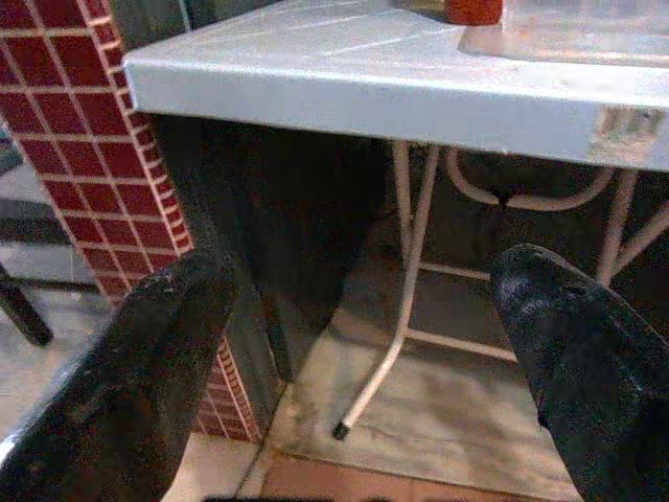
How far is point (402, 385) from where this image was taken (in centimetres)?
95.9

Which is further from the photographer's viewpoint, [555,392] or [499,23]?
[499,23]

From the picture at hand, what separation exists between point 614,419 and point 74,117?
1.731 ft

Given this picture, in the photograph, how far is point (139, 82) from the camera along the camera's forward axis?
38.8 centimetres

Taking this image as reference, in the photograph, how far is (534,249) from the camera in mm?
95

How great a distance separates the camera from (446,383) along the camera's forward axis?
96.0 cm

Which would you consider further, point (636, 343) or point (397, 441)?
point (397, 441)

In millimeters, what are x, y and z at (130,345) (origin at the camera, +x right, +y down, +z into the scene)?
(-31, 14, 63)

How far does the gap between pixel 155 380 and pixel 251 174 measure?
0.570 m

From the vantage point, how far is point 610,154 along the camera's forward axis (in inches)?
11.37

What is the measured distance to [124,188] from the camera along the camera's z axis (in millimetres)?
495

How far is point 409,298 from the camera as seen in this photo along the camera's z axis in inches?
34.45

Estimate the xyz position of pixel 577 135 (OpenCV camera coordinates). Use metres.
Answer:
(0.162, -0.077, 0.287)

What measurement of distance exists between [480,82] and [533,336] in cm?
26.2

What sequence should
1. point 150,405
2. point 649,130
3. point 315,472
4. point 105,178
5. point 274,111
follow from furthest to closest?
point 315,472, point 105,178, point 274,111, point 649,130, point 150,405

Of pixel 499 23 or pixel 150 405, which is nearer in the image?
pixel 150 405

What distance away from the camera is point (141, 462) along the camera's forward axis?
0.207 ft

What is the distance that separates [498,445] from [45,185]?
2.945 ft

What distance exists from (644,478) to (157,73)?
1.368 feet

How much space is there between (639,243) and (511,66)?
51.0cm

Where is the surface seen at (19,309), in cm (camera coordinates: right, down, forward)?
(-75.2, 14.2, 100.6)

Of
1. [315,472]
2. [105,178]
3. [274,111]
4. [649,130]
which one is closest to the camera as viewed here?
[649,130]

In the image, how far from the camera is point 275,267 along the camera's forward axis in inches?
29.01
